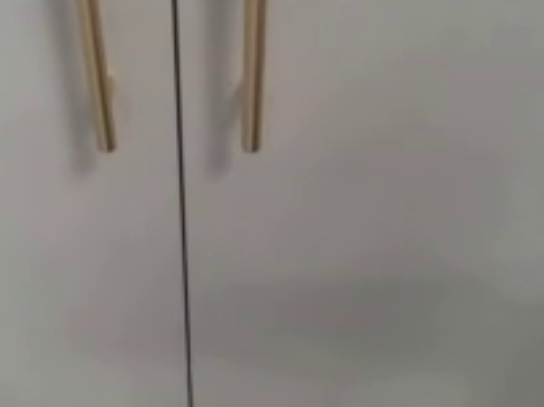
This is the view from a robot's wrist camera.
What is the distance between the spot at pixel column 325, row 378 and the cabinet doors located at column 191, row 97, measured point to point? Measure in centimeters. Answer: About 31.4 centimeters, straight-line.
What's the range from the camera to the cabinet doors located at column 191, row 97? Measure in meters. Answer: 0.483 meters or so.
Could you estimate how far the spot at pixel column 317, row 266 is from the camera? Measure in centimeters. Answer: Maybe 60.1 centimeters.
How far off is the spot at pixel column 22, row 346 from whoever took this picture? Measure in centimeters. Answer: Maybe 64.6 centimeters.
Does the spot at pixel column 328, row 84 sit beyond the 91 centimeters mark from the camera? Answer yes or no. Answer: no
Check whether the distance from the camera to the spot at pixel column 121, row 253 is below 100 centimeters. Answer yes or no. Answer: yes
